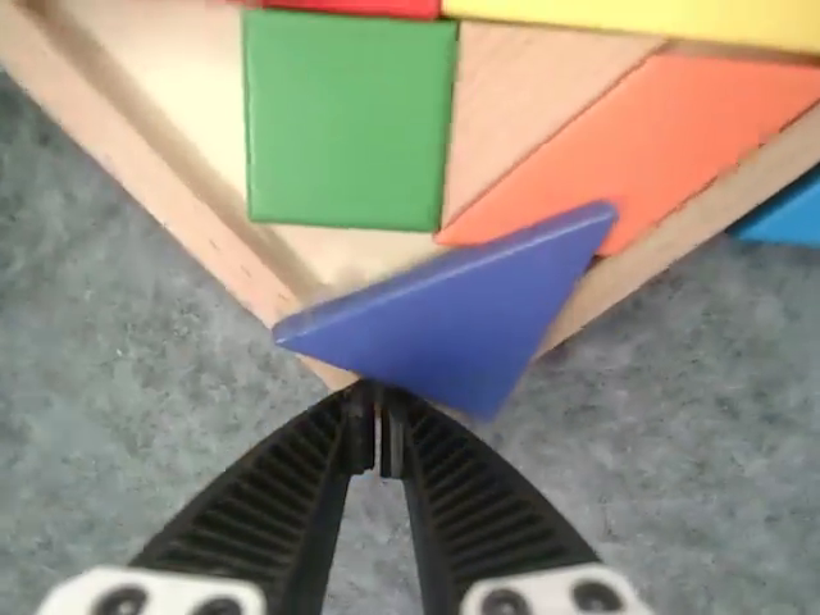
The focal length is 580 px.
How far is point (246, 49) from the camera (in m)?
0.096
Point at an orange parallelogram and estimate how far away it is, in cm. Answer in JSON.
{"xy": [639, 128], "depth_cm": 10.1}
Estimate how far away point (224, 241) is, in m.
0.109
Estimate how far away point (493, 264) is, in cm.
10.5
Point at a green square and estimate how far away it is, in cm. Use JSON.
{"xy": [350, 118], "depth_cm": 9.9}
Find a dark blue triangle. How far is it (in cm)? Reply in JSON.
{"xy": [449, 326], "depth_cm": 11.1}
